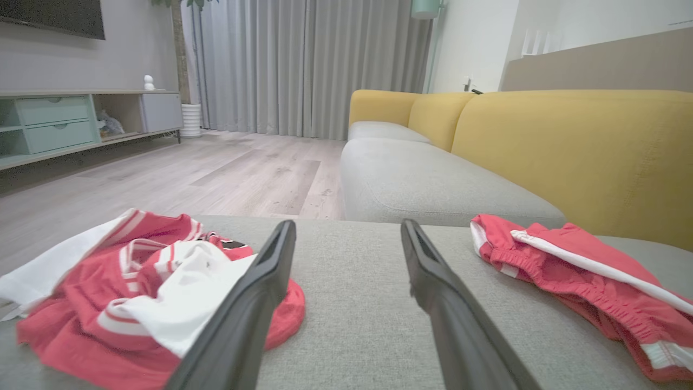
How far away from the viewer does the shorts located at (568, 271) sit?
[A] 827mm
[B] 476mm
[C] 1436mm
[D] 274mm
D
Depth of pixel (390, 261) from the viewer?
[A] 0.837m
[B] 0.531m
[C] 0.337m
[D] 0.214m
C
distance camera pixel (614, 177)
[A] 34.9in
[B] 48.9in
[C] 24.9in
C
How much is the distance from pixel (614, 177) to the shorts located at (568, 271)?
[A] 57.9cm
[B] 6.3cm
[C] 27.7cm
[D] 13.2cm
A
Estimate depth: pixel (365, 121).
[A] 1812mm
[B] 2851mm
B
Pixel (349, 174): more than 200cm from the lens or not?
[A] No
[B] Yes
A
